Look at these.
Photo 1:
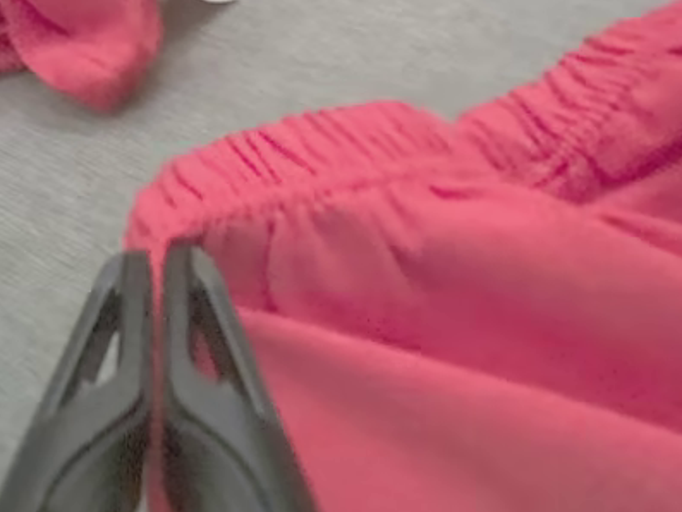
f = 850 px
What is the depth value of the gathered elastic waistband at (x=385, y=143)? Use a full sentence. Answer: From the viewpoint of this photo, the gathered elastic waistband at (x=385, y=143) is 14.7 centimetres away.
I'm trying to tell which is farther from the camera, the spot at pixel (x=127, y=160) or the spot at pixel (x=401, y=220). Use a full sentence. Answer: Between the spot at pixel (x=127, y=160) and the spot at pixel (x=401, y=220), the one lying at greater depth is the spot at pixel (x=127, y=160).
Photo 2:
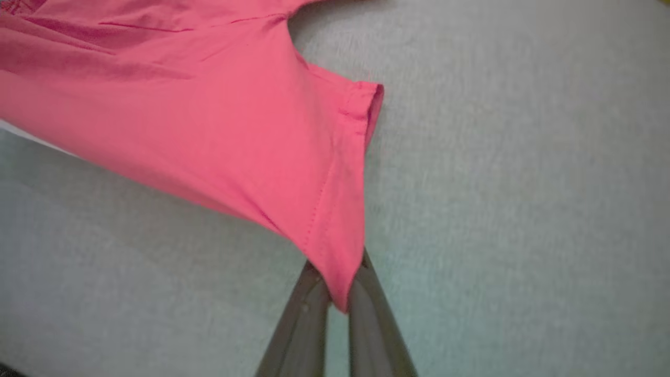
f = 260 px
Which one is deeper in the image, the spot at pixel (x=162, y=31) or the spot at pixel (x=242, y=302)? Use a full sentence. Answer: When the spot at pixel (x=242, y=302) and the spot at pixel (x=162, y=31) are compared by camera distance, the farther is the spot at pixel (x=162, y=31).
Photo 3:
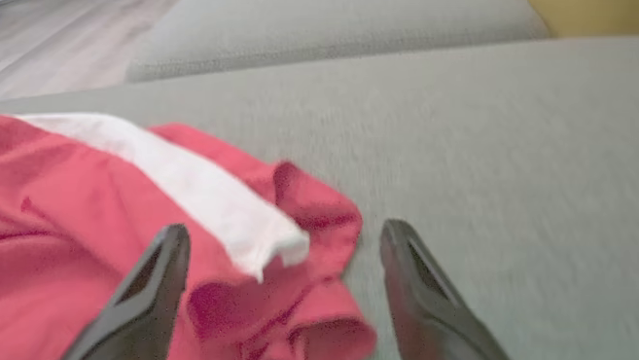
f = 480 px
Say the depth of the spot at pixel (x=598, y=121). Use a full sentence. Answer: The spot at pixel (x=598, y=121) sits 29.4 centimetres from the camera.
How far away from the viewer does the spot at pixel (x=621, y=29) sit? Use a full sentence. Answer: The estimated depth of the spot at pixel (x=621, y=29) from the camera is 54.9 centimetres.
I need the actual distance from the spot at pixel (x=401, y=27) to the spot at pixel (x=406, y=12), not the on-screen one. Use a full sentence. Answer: A straight line from the spot at pixel (x=401, y=27) to the spot at pixel (x=406, y=12) would be 3.3 centimetres long.
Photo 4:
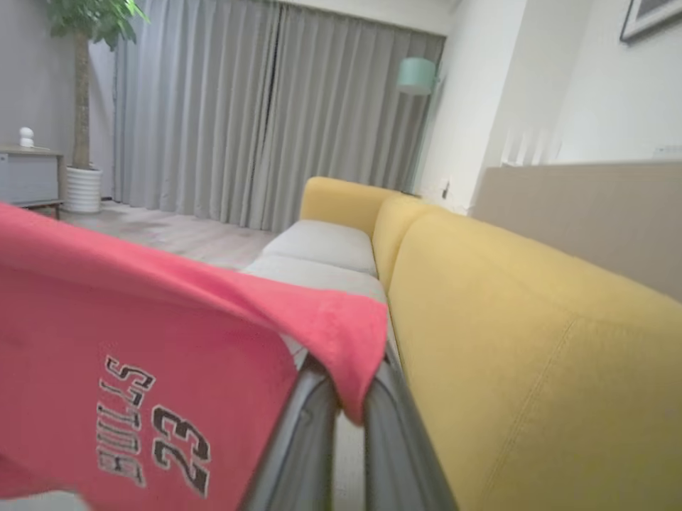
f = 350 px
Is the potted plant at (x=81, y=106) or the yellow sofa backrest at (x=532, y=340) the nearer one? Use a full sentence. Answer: Checking the potted plant at (x=81, y=106) against the yellow sofa backrest at (x=532, y=340), the one with less depth is the yellow sofa backrest.
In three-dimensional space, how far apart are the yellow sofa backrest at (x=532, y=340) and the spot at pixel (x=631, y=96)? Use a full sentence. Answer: From the yellow sofa backrest at (x=532, y=340) to the spot at pixel (x=631, y=96) it is 118.7 centimetres.
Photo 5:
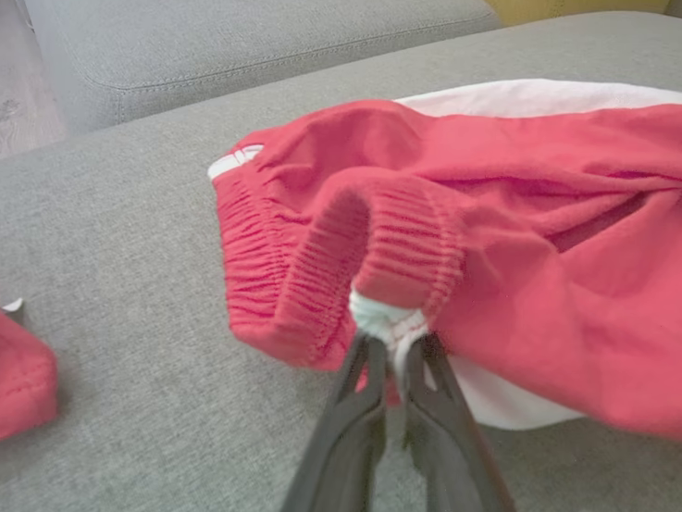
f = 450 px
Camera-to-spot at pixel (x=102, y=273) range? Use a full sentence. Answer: The distance between the lens and the spot at pixel (x=102, y=273) is 18.4 centimetres.
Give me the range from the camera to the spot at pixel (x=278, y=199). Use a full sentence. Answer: The camera is separated from the spot at pixel (x=278, y=199) by 15.3 centimetres.
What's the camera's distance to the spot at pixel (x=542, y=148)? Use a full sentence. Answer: Seen from the camera, the spot at pixel (x=542, y=148) lies at a depth of 19.1 centimetres.
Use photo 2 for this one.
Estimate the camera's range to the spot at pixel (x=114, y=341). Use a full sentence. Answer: The camera depth at the spot at pixel (x=114, y=341) is 16.5 centimetres.
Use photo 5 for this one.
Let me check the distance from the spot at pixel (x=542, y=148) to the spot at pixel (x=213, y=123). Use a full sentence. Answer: Going straight from the spot at pixel (x=542, y=148) to the spot at pixel (x=213, y=123) covers 19.2 centimetres.
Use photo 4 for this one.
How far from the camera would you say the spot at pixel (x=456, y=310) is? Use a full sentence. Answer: Looking through the camera, the spot at pixel (x=456, y=310) is about 64.4 centimetres away.
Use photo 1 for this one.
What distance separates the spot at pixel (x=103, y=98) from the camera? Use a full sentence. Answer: The estimated depth of the spot at pixel (x=103, y=98) from the camera is 20.7 centimetres.
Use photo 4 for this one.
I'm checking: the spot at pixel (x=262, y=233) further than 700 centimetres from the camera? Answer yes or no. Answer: no
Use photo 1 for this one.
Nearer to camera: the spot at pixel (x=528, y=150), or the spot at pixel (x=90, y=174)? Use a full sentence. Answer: Of the spot at pixel (x=528, y=150) and the spot at pixel (x=90, y=174), the one in front from the camera's view is the spot at pixel (x=528, y=150).
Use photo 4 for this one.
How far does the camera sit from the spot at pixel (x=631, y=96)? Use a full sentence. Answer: The spot at pixel (x=631, y=96) is at a depth of 113.3 centimetres.
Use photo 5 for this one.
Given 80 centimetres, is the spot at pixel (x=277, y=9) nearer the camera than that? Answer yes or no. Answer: yes
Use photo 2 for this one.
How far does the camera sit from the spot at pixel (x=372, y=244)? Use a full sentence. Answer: From where the picture was taken, the spot at pixel (x=372, y=244) is about 17.2 centimetres away.
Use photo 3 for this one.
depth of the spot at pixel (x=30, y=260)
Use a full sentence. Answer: The spot at pixel (x=30, y=260) has a depth from the camera of 20.2 centimetres.
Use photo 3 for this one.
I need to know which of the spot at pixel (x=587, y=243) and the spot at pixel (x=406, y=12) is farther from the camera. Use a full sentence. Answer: Between the spot at pixel (x=406, y=12) and the spot at pixel (x=587, y=243), the one that lies farther from the camera is the spot at pixel (x=406, y=12).
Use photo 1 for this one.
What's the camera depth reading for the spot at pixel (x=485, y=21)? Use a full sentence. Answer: The range from the camera to the spot at pixel (x=485, y=21) is 22.4 centimetres.
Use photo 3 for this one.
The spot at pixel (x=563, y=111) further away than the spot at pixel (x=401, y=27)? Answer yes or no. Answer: no
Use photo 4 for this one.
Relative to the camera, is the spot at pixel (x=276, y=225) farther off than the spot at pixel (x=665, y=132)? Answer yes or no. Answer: yes
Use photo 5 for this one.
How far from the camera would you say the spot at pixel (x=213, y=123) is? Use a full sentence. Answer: The camera sees the spot at pixel (x=213, y=123) at a depth of 28.8 centimetres.
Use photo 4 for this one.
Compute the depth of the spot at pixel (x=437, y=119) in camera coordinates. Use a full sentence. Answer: The distance from the camera to the spot at pixel (x=437, y=119) is 292.1 centimetres.
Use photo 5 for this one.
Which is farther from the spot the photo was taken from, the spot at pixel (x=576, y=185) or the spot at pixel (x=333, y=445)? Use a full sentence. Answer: Between the spot at pixel (x=333, y=445) and the spot at pixel (x=576, y=185), the one that lies farther from the camera is the spot at pixel (x=576, y=185).
